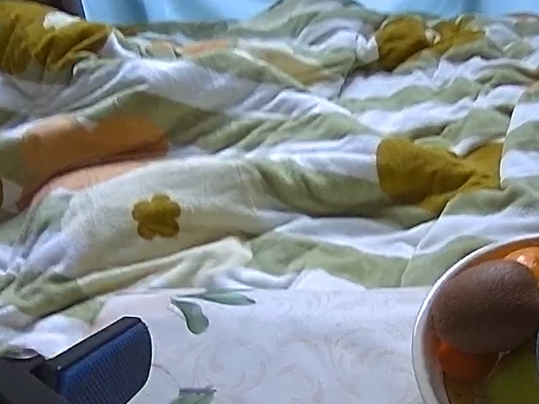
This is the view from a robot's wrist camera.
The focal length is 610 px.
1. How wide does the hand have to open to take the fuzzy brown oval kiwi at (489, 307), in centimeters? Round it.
6 centimeters
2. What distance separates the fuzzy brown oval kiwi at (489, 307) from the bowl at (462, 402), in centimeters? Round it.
7 centimeters
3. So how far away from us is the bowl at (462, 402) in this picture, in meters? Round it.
0.33 meters
